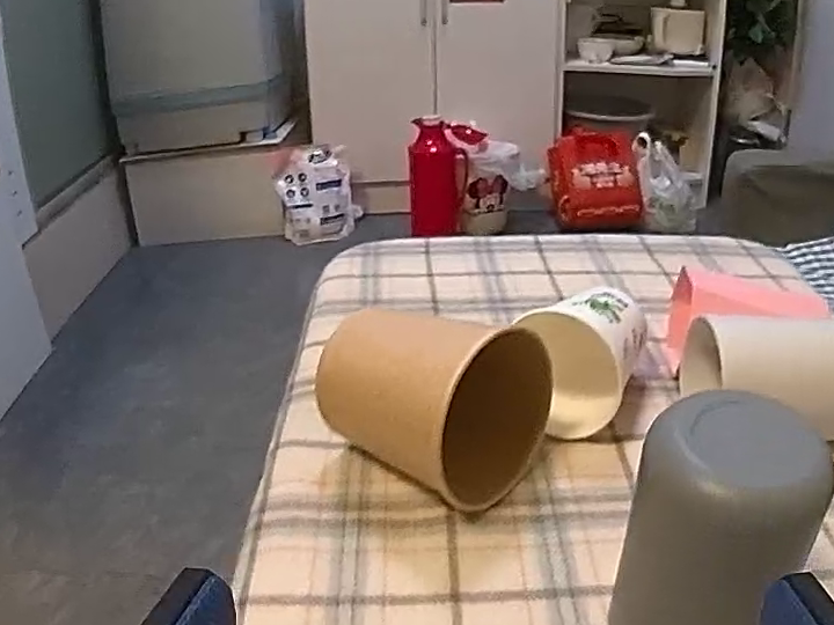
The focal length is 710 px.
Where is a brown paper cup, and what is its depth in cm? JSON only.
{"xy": [448, 398], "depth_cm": 29.3}
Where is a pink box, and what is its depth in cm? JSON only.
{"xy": [706, 294], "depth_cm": 40.5}
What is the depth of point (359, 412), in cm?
33.0
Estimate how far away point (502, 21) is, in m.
1.773
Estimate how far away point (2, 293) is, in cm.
123.2
